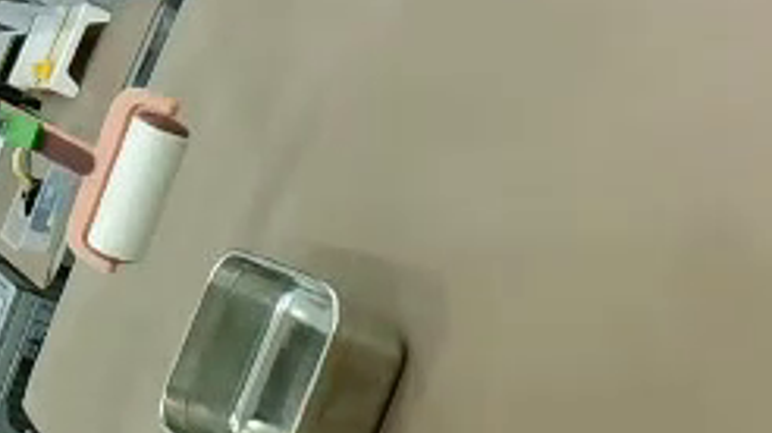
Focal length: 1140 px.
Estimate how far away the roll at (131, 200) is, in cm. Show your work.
Real span ≈ 10.2 cm
Edge pixels: (111, 254), (163, 120)
Span in pixels = √((163 − 111)² + (254 − 120)²) = 144 px
Depth = focal length × real span ÷ span in pixels = 1140 × 10.2 ÷ 144 = 80.8 cm
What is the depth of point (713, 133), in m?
0.48
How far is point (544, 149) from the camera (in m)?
0.59
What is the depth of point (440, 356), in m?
0.60
